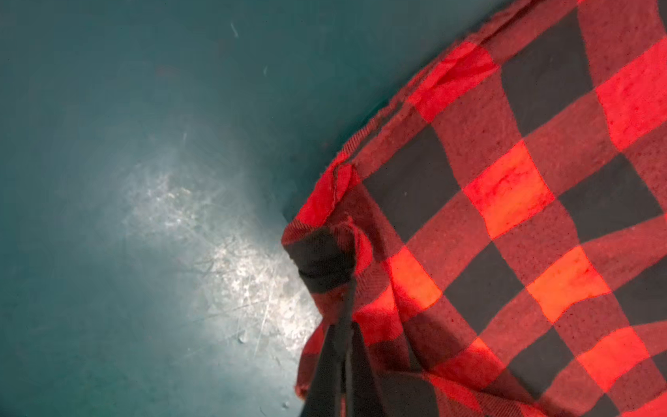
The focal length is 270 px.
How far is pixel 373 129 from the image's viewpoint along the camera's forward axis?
122mm

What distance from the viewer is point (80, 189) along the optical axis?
0.115 meters

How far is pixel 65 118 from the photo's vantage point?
0.351 feet

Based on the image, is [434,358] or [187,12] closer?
[187,12]

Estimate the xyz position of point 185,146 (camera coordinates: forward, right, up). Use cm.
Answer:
(11.6, -6.4, 2.5)

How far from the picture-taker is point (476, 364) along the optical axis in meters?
0.164

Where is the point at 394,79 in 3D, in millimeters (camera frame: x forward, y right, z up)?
(119, 28, 56)

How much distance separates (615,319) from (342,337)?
0.198 m

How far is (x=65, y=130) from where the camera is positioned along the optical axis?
10.8 cm

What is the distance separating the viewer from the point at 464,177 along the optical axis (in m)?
0.132

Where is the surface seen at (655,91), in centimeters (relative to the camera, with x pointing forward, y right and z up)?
(12.7, 16.4, 5.6)

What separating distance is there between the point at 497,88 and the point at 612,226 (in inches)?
4.09

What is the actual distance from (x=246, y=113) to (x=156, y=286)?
8.8cm

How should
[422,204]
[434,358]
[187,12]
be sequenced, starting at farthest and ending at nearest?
[434,358]
[422,204]
[187,12]

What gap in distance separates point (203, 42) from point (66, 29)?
48mm

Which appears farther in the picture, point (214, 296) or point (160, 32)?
point (214, 296)

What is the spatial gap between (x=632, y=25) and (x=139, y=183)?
238 mm

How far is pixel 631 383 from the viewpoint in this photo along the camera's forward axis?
183 millimetres

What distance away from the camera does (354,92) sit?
4.68 inches

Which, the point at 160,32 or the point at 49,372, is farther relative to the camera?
the point at 49,372

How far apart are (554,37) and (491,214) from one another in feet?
0.275

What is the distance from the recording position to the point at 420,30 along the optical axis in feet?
0.378

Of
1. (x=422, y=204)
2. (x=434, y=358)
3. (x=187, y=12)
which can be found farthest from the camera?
(x=434, y=358)
